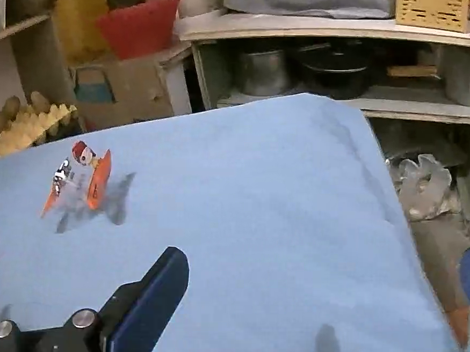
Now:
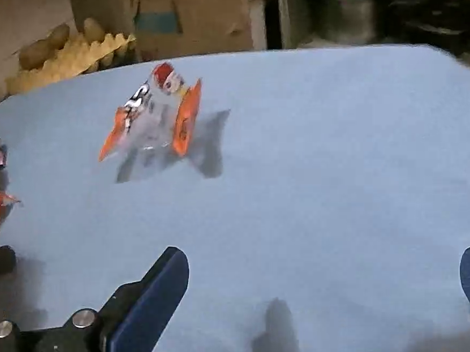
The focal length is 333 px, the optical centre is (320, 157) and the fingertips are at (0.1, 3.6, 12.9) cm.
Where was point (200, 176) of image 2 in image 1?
[113, 224]
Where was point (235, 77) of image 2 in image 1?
[139, 144]
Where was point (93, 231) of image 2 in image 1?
[41, 269]
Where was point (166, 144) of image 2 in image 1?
[86, 203]
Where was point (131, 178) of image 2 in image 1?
[67, 229]
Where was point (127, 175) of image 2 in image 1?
[64, 227]
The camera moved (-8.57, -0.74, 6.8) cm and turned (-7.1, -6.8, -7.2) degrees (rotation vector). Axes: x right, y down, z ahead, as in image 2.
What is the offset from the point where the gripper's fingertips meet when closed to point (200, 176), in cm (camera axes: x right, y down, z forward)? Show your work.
Match in image 1: (113, 224)
Lens distortion: too large to triangulate
Estimated depth ≈ 22.9 cm
Right of the camera ≈ -8.7 cm
Down from the camera ≈ 1.4 cm
Offset = (right, down, depth) − fingertips = (-8.7, 1.4, 22.9) − (0.1, 3.6, 12.9) = (-8.8, -2.2, 10.0) cm
Between the fingers? no
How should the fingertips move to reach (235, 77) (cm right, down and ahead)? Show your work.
Match in image 1: (139, 144)
Lens distortion: too large to triangulate
Estimated depth ≈ 34.0 cm
Right of the camera ≈ -9.2 cm
Down from the camera ≈ -8.6 cm
Offset = (right, down, depth) − fingertips = (-9.2, -8.6, 34.0) − (0.1, 3.6, 12.9) = (-9.3, -12.2, 21.1) cm
Between the fingers? no
